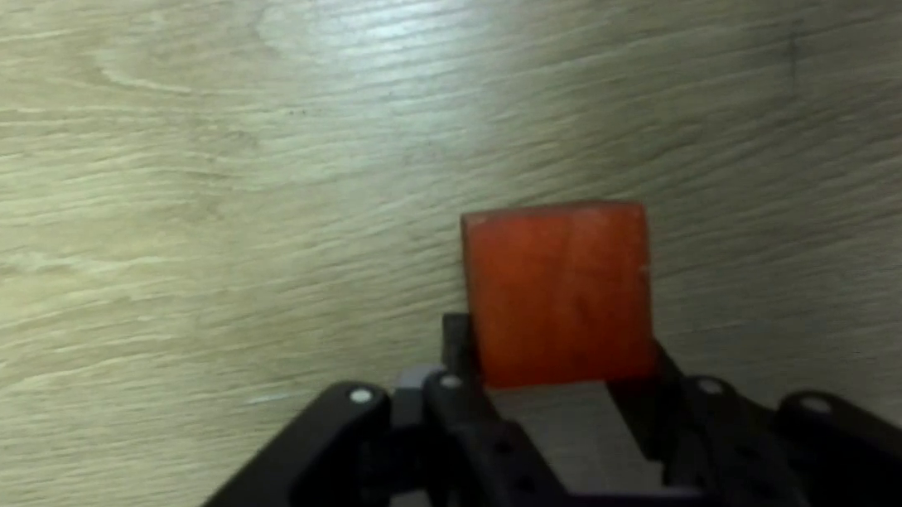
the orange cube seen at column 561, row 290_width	4.1 cm
